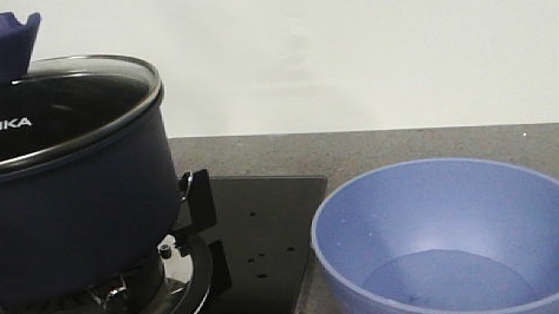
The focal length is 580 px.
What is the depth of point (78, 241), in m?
0.30
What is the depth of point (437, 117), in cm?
58.4
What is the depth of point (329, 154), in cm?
55.9
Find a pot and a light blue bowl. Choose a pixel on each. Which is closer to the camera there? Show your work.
Pot: at (30, 183), depth ≈ 27.8 cm
Light blue bowl: at (473, 256), depth ≈ 37.9 cm
Comparison: 27.8 < 37.9
Closer: pot
